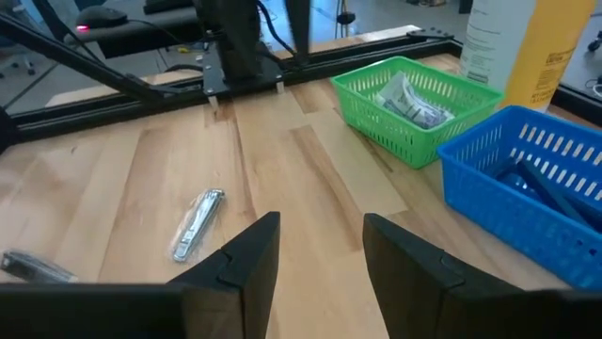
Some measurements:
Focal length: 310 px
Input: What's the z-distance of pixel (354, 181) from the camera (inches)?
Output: 12.1in
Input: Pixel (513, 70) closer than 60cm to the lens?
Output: Yes
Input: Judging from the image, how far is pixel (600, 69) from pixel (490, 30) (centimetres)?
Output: 261.2cm
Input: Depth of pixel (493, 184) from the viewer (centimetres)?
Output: 20.9cm
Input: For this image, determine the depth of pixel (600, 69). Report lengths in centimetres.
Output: 206.6cm
